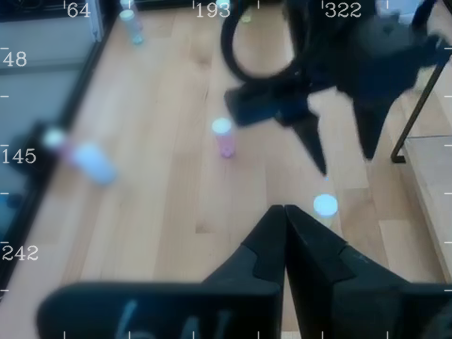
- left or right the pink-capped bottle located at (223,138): left
